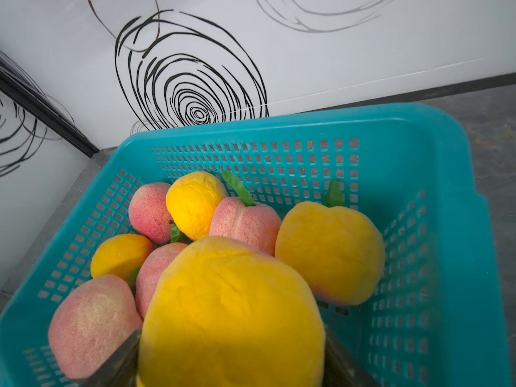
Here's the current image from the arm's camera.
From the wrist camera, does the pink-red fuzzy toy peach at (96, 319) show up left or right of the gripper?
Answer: left
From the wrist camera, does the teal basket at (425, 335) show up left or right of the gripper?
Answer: right
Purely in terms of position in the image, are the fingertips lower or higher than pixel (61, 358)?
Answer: higher
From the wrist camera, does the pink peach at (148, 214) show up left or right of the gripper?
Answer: left
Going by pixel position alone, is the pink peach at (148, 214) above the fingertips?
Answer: yes
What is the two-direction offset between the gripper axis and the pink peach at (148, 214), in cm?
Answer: 10.6 to the left, then 5.1 down
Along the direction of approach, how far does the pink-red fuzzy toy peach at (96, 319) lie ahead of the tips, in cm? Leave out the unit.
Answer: 5.1
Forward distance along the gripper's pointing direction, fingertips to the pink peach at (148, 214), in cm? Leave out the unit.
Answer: 16.0
